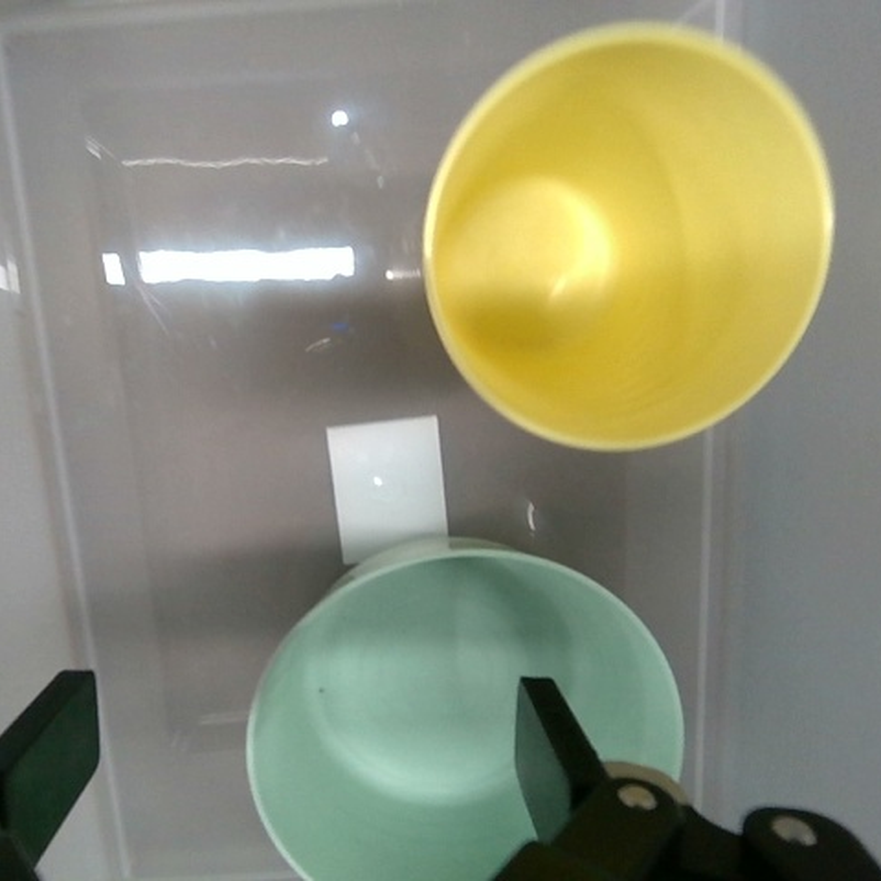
(1) Which way and how far, on each of its three axes, should the hand travel to reach the yellow cup at (632, 210)? Give it in millimeters. No need to be exact. Just the number. Positive means right and down and forward.
Solution: (85, -124, 37)
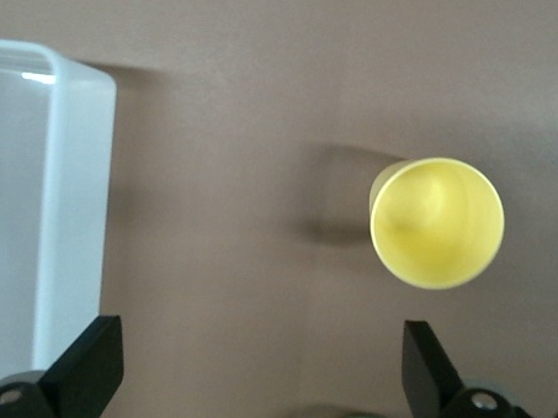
(2) Which way and how far, on each of its three axes, should the hand travel to reach the yellow cup at (435, 210)? Give it in millimeters. No need to be exact. Just the number. Positive means right and down and forward.
Solution: (115, -12, 192)
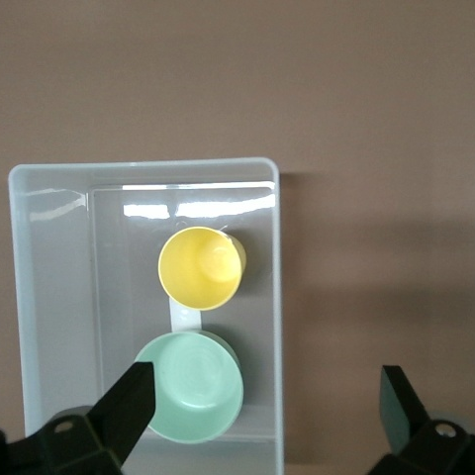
(3) Which way and how far, on each of its three axes, should the hand travel to reach the yellow cup at (203, 259)? Give it in millimeters. No need to be exact. Just the number. Count right and down and forward as positive.
Solution: (-90, -19, 266)
